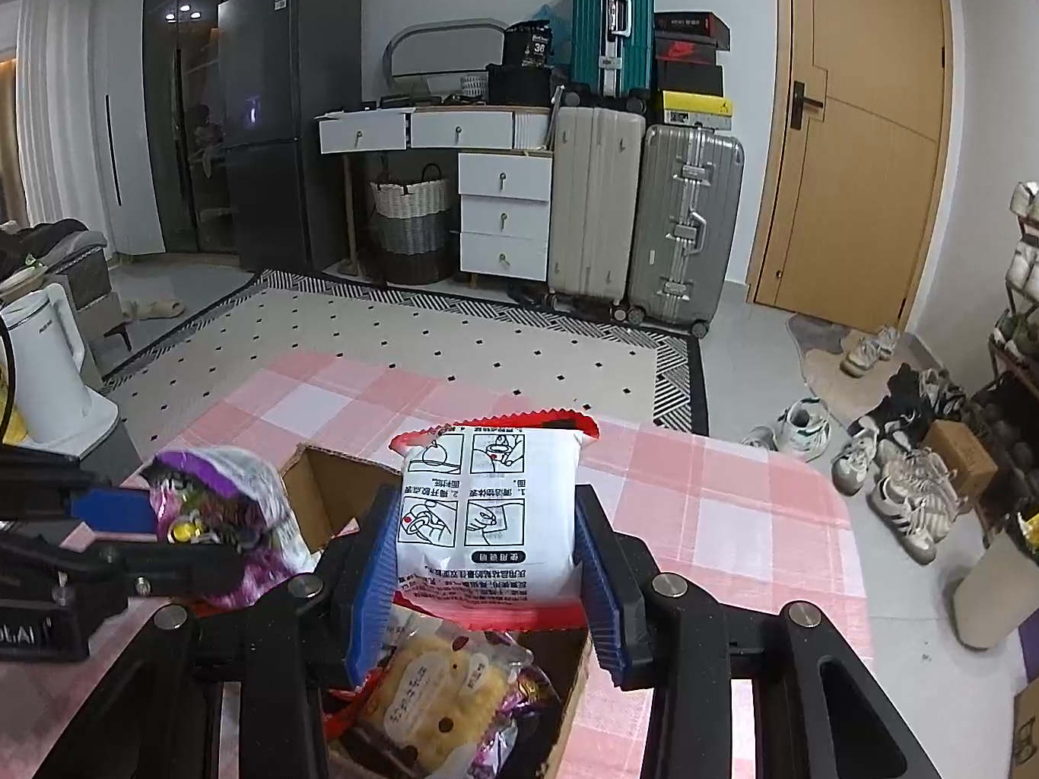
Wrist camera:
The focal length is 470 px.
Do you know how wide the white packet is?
4.4 cm
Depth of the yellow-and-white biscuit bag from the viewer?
18.3 cm
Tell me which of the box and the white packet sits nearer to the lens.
The white packet
